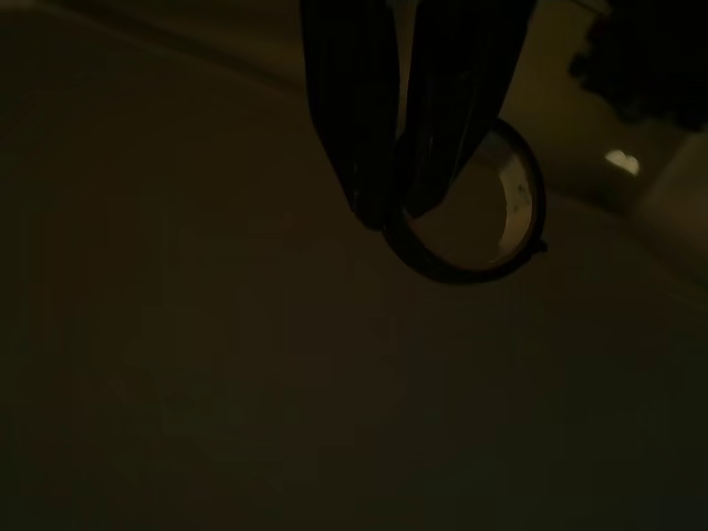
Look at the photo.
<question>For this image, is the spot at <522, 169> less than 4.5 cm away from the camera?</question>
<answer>no</answer>
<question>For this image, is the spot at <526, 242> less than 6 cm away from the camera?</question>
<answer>no</answer>
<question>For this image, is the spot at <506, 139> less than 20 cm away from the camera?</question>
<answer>yes</answer>
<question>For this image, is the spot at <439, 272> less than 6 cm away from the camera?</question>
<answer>no</answer>
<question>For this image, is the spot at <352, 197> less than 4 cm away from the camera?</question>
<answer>no</answer>
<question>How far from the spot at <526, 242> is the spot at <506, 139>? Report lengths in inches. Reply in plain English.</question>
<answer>The distance separating the spot at <506, 139> and the spot at <526, 242> is roughly 1 in.</answer>
